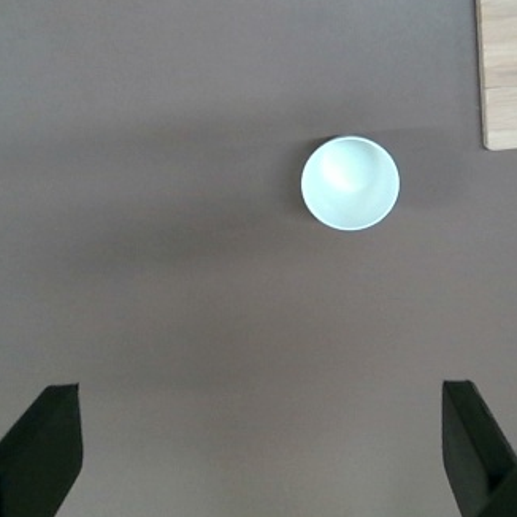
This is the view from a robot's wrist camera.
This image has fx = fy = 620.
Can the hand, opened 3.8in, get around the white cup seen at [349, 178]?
yes
